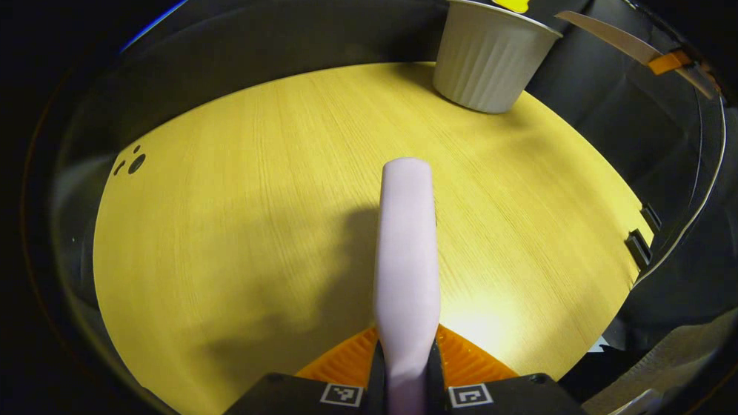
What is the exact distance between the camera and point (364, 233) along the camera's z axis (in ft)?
0.776

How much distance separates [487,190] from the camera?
0.907 ft

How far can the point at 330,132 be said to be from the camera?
1.032 ft

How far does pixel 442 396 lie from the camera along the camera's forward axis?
0.199 feet

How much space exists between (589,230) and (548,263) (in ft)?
0.434

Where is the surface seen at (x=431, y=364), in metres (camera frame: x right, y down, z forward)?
(0.027, 0.085, 0.086)

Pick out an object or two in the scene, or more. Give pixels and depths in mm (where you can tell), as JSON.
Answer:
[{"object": "raised dustpan", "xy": [615, 33]}, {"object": "cable", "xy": [723, 138]}, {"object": "pale lilac broom", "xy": [408, 252], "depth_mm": 120}, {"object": "yellow desktop", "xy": [248, 222], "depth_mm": 232}, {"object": "bin", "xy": [488, 55], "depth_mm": 273}]

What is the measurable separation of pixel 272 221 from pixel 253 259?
5.0 centimetres

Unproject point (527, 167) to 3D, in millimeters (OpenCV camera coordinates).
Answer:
(246, -76, 308)

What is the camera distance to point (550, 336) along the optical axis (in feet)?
0.558

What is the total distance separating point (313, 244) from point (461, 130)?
0.294 metres

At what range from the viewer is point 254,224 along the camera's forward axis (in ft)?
0.762

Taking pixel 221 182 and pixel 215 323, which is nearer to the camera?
pixel 215 323

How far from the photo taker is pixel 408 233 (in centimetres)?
12.6

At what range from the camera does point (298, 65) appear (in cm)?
38.3

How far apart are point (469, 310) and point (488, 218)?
0.407 ft

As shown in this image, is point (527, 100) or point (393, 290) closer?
point (393, 290)
